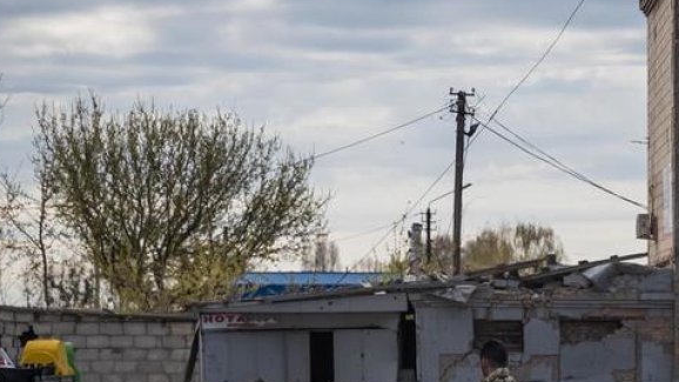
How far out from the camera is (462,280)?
3548 centimetres

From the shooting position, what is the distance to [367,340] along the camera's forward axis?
35.2 m

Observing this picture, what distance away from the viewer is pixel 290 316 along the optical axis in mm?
35098

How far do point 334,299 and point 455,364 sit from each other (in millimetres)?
2684

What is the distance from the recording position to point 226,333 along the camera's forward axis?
35.3 metres

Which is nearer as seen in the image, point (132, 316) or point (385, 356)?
point (385, 356)

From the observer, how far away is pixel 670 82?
3483 cm

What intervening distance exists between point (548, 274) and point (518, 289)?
0.84 m

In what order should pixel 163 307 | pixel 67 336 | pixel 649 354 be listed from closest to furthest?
pixel 649 354, pixel 67 336, pixel 163 307

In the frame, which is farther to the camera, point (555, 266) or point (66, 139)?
point (66, 139)

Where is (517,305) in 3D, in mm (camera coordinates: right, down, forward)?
(3466, 2221, 34908)

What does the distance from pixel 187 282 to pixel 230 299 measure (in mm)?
13098

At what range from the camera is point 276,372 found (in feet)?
116

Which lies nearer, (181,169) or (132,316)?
(132,316)

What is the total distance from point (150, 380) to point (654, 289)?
1261 centimetres

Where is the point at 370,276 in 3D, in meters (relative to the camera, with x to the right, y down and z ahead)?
(1.04, 2.86, 60.01)

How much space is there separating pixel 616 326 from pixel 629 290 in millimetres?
739

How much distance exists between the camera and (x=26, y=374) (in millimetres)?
33814

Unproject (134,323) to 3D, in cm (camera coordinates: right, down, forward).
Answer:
(-469, 304, 4146)

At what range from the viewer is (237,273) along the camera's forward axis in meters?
50.7

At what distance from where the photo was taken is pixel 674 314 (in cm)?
3444

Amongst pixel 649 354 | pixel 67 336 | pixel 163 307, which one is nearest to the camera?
pixel 649 354

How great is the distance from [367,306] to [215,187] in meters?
16.8
